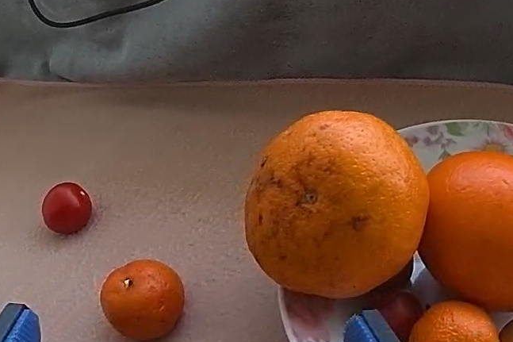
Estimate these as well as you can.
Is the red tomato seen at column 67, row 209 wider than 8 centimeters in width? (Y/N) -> N
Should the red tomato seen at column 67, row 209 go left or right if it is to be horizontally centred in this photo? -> right
